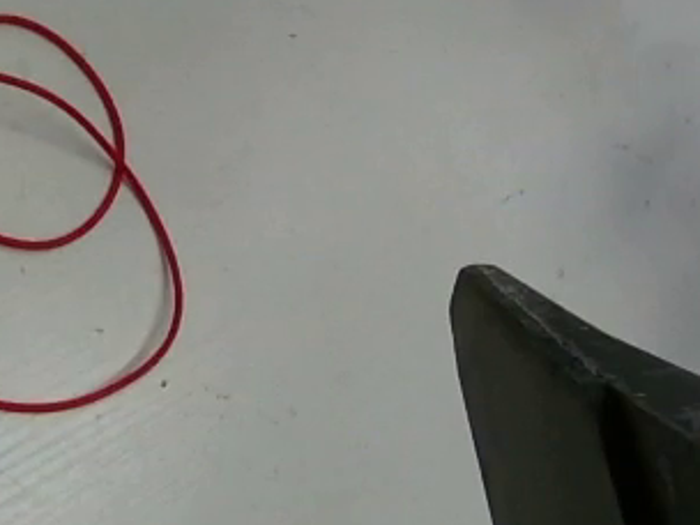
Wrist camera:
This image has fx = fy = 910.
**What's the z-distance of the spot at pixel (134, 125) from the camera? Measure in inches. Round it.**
13

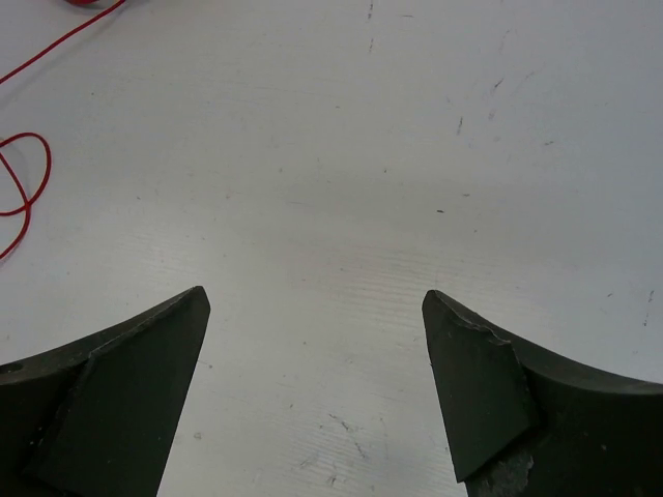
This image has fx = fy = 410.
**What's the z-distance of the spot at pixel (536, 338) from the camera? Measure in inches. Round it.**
10

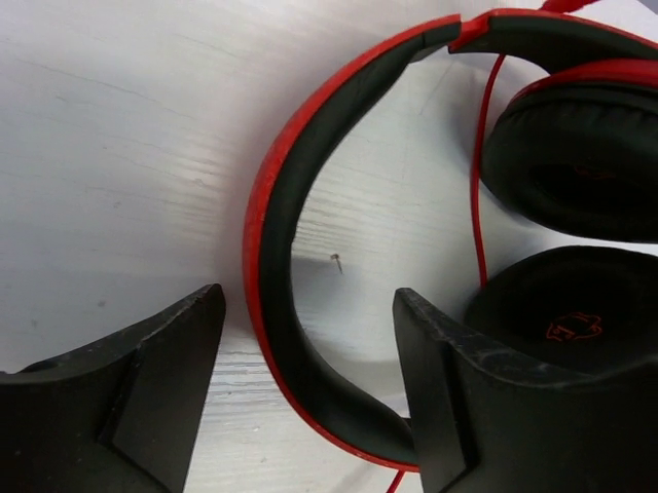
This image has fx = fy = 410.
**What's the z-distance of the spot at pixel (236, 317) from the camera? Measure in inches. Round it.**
6

